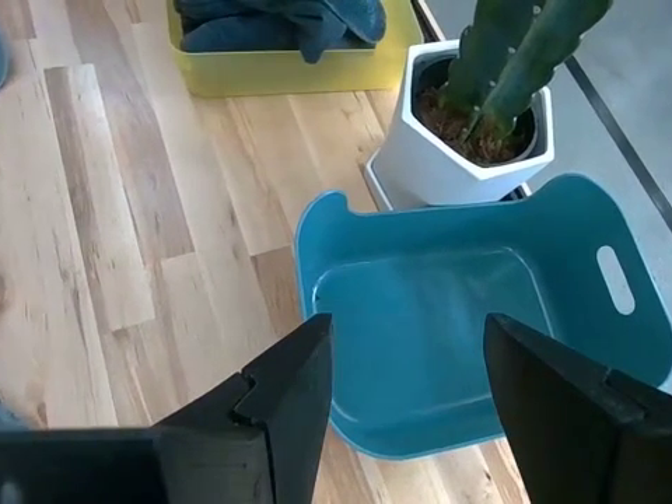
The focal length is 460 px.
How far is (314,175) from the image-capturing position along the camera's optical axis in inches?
18.41

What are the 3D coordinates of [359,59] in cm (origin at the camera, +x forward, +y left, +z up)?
(47.7, -2.5, 20.3)

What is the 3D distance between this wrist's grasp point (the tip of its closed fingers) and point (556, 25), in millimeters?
241

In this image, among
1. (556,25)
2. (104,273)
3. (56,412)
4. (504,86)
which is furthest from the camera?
(104,273)

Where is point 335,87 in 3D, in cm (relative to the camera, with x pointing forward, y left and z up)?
(50.7, 0.0, 18.3)

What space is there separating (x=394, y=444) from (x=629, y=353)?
21.4 cm

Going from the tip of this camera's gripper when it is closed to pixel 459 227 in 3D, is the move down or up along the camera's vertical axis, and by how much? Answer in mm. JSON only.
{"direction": "up", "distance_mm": 42}

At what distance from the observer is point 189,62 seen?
0.44 meters

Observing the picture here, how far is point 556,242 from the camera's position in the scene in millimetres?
417

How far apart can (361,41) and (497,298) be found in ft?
0.98

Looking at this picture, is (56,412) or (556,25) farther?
(56,412)

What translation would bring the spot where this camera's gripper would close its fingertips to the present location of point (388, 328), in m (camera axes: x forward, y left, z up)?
(0.304, -0.029, -0.051)

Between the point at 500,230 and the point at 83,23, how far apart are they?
484mm

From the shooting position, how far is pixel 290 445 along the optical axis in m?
0.07

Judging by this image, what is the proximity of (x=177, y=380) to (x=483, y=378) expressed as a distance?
0.26m

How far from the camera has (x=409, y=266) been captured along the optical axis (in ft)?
1.44

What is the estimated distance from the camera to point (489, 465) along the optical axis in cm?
38.0

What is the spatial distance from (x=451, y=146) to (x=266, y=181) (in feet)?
0.63

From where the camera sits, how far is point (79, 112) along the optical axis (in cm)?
45.5

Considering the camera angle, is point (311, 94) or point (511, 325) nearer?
point (511, 325)

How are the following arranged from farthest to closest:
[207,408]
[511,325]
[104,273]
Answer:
1. [104,273]
2. [511,325]
3. [207,408]

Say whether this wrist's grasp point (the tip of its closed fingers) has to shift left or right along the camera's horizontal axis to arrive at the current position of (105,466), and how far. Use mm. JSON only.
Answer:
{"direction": "left", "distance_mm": 37}

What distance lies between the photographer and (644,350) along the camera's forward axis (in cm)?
34.0

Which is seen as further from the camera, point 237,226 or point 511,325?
point 237,226

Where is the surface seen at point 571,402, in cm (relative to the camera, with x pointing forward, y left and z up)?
(6.6, -3.6, -2.3)

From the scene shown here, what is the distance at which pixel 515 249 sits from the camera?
1.497ft

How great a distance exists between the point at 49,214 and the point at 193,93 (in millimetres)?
178
